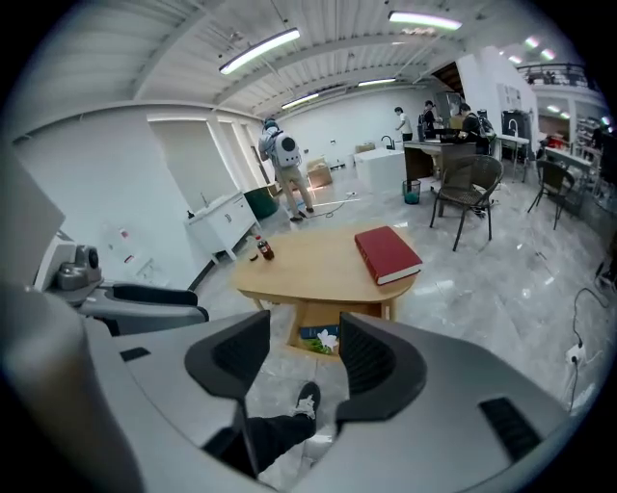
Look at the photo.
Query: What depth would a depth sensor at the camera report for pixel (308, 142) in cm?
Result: 480
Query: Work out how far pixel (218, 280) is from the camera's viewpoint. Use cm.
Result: 171
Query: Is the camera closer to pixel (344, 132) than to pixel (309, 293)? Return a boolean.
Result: False
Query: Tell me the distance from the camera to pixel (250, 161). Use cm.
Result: 379
